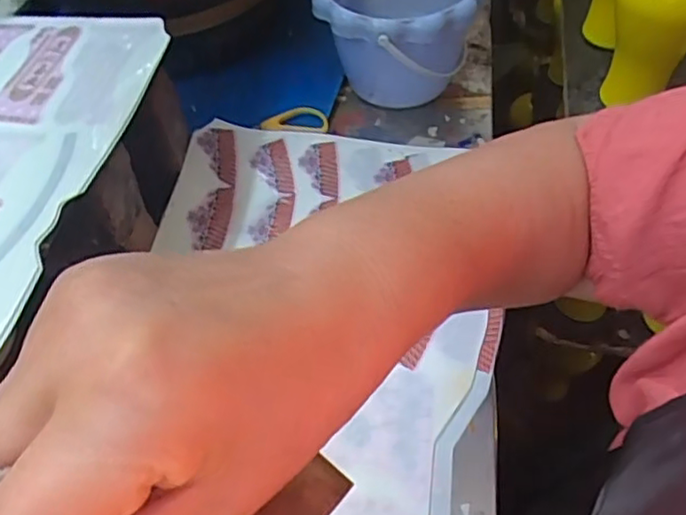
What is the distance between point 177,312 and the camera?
14.3 cm

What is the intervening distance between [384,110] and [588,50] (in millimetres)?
331

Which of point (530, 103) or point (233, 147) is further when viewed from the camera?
point (530, 103)

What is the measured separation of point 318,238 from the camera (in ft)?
0.676

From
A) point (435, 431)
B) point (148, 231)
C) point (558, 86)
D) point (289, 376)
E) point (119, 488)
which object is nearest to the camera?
point (119, 488)

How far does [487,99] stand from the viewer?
0.630 metres

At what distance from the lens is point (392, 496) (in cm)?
39.6

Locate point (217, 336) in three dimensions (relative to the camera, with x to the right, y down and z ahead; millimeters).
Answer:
(-28, 18, 144)

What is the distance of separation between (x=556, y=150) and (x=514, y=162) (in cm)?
2.6

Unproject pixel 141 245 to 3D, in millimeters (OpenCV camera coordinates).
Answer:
(-149, -9, 476)

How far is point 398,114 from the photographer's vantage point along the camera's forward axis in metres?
0.621

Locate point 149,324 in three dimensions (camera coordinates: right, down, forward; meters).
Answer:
(-0.041, 0.014, 0.137)

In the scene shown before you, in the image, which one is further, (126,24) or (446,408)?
(126,24)

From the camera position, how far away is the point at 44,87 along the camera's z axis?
453 mm

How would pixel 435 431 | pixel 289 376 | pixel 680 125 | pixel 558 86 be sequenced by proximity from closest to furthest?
1. pixel 289 376
2. pixel 680 125
3. pixel 435 431
4. pixel 558 86

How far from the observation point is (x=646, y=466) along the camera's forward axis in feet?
0.841

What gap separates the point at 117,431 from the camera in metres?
0.129

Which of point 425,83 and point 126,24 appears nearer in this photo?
point 126,24

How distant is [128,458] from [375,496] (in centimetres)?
29.4

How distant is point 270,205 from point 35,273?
22.5 centimetres

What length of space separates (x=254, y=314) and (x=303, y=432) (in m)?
0.036

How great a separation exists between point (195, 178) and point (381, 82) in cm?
19.6

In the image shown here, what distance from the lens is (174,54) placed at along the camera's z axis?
24.50 inches
